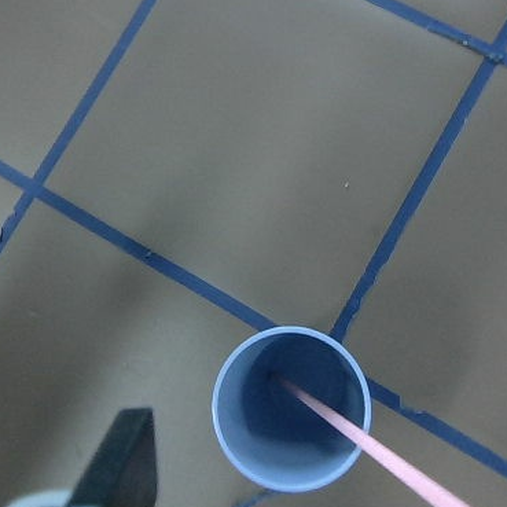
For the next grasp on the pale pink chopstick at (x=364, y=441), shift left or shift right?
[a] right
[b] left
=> [a] right
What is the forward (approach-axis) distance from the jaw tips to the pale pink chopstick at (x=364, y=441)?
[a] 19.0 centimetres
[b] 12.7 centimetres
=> [b] 12.7 centimetres
